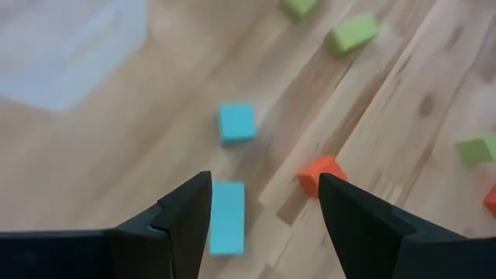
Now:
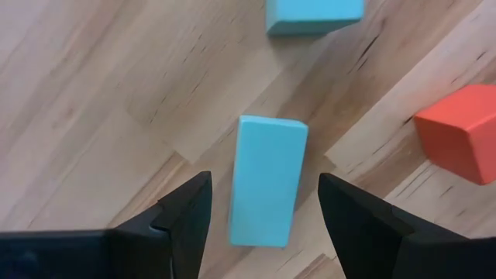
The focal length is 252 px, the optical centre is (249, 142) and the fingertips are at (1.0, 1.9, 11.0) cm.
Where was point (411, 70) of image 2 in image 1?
[290, 153]
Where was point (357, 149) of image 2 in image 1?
[273, 195]
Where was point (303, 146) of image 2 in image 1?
[243, 194]
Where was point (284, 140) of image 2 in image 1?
[234, 191]
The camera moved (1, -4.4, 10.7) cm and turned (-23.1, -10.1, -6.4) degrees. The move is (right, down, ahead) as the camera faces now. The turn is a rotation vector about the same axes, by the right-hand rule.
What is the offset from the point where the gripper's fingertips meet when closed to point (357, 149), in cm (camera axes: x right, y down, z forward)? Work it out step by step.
Same point in image 1: (273, 195)
Lens distortion: small
With the camera's turn undone = (273, 195) rotated by (23.1, 10.1, 6.4) degrees = (319, 97)
Shift in y = 97 - 149 = -52 px
Pixels from centre = 97 - 142 = -45 px
Depth = (focal length * move down - pixels from centre * move ahead) / shift = (252 * (-4.4) - (-45) * 10.7) / (-52) = (-1108.8 - (-481.5)) / (-52) = -627.3 / (-52) = 12.1 cm
Right of the camera = (x - centre x) * depth / focal length = (357 - 249) * 12.1 / 252 = 5.2 cm
Down from the camera = (y - centre y) * depth / focal length = (149 - 142) * 12.1 / 252 = 0.3 cm
From the fingertips = (right, down, depth) - fingertips = (5.2, 0.3, 12.1) - (1.0, 1.9, 11.0) = (4.2, -1.6, 1.1) cm
Between the fingers? no
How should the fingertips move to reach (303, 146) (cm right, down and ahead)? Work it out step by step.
Same point in image 1: (243, 194)
Lens distortion: small
With the camera's turn undone = (243, 194) rotated by (23.1, 10.1, 6.4) degrees = (288, 93)
Shift in y = 93 - 146 = -53 px
Pixels from centre = 93 - 142 = -49 px
Depth = (focal length * move down - pixels from centre * move ahead) / shift = (252 * (-4.4) - (-49) * 10.7) / (-53) = (-1108.8 - (-524.3)) / (-53) = -584.5 / (-53) = 11.0 cm
Right of the camera = (x - centre x) * depth / focal length = (303 - 249) * 11.0 / 252 = 2.4 cm
Down from the camera = (y - centre y) * depth / focal length = (146 - 142) * 11.0 / 252 = 0.2 cm
From the fingertips = (right, down, depth) - fingertips = (2.4, 0.2, 11.0) - (1.0, 1.9, 11.0) = (1.4, -1.7, 0.0) cm
Between the fingers? maybe
